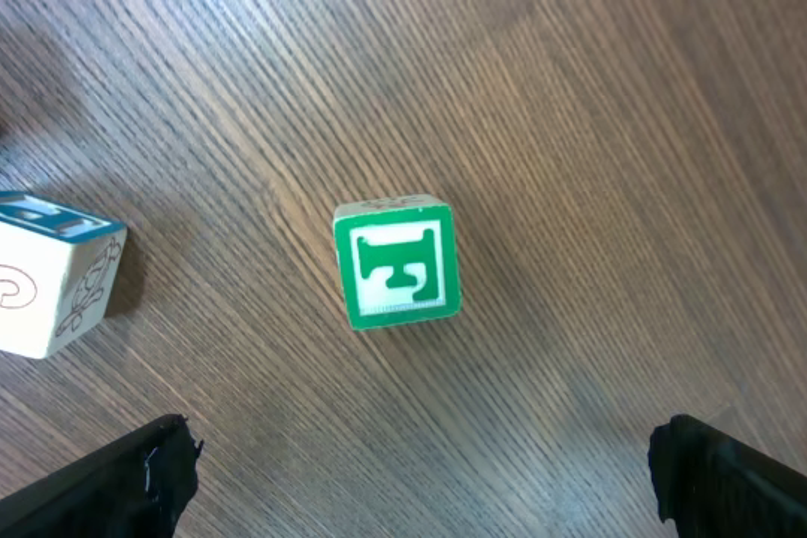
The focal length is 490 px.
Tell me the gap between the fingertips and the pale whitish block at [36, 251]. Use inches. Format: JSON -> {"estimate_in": 3.8}
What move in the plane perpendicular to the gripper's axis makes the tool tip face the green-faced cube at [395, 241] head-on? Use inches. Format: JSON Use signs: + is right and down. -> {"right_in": -0.3, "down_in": -1.0}
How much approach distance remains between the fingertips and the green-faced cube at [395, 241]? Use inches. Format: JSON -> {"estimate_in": 1.6}
